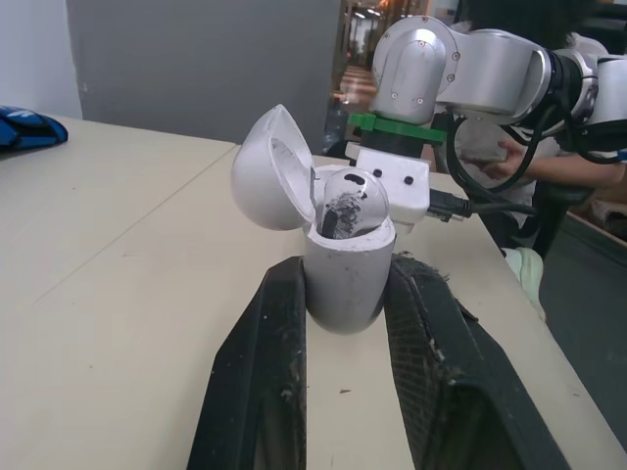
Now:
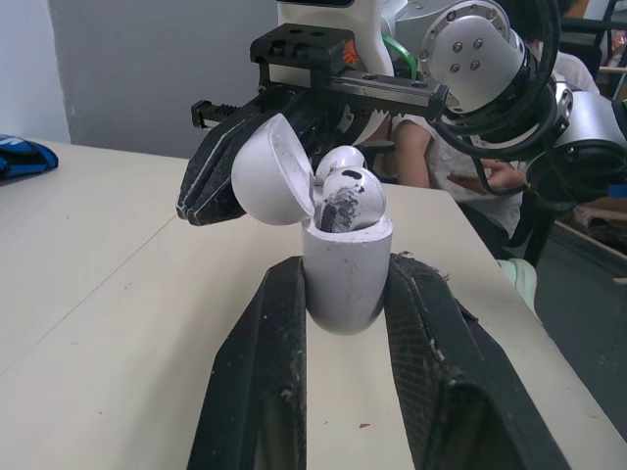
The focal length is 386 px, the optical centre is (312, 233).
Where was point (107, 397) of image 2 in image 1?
[104, 367]
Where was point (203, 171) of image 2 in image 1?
moved
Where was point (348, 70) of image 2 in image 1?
moved
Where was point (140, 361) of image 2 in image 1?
[139, 334]
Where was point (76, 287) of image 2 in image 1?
[80, 259]
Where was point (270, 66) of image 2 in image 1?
moved
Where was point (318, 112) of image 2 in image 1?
moved
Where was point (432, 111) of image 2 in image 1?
moved
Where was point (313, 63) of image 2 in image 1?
moved
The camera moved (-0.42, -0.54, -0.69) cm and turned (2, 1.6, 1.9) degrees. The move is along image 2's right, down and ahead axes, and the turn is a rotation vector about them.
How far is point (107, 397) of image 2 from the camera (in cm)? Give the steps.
Same point in image 1: (104, 367)
Lens distortion: small
Without the rotation = (104, 367) rotated by (-2, -1.6, -1.9) degrees = (92, 392)
Shift in x = 92 - 107 = -15 px
Pixels from centre = 92 - 312 = -220 px
Depth = (focal length * move right - pixels from centre * move ahead) / shift = (386 * (-0.42) - (-220) * (-0.69)) / (-15) = (-162.12 - 151.8) / (-15) = -313.92 / (-15) = 20.9 cm
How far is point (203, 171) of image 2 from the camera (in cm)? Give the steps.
Same point in image 1: it moved, so can't triangulate
Depth ~ 11.1 cm
